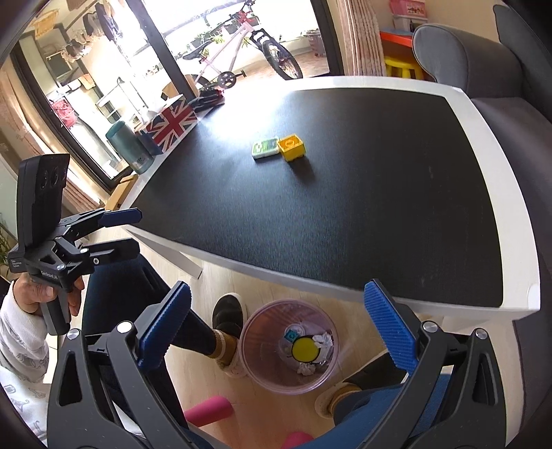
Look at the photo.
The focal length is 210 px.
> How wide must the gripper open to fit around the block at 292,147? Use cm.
3.4 cm
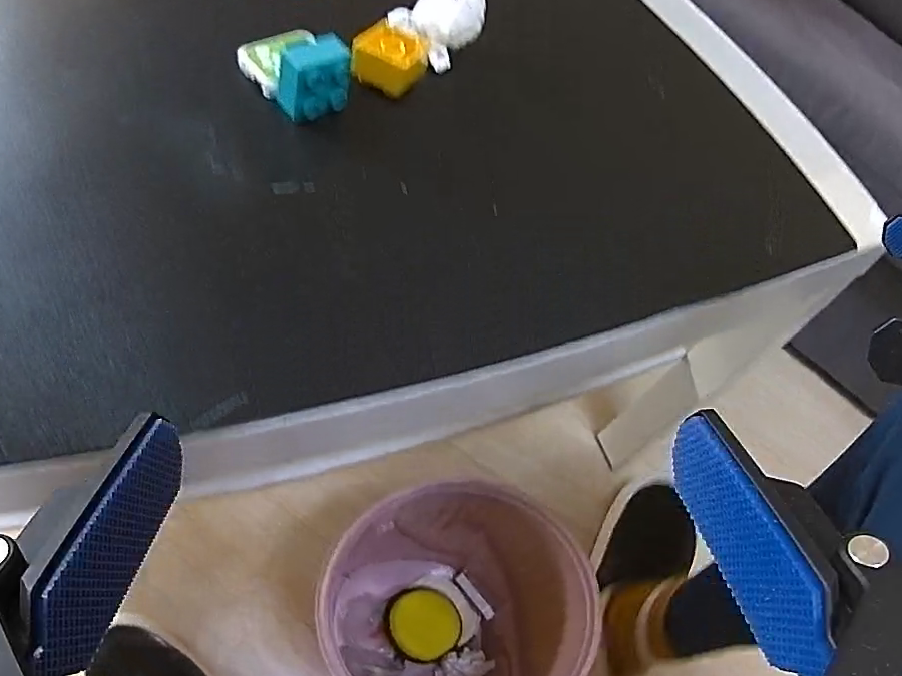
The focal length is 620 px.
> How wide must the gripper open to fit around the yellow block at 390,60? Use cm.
4.1 cm
